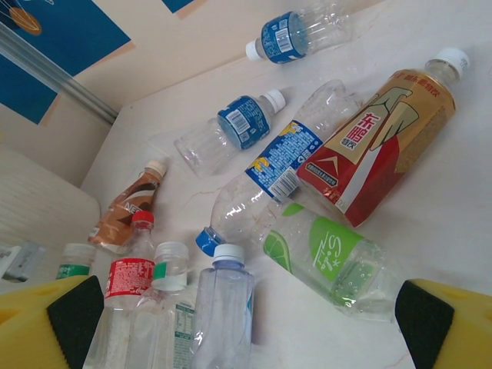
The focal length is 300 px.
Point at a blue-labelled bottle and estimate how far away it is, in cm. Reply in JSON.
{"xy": [293, 36], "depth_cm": 42.4}
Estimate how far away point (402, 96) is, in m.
0.252
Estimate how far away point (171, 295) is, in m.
0.340
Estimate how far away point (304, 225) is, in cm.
25.3
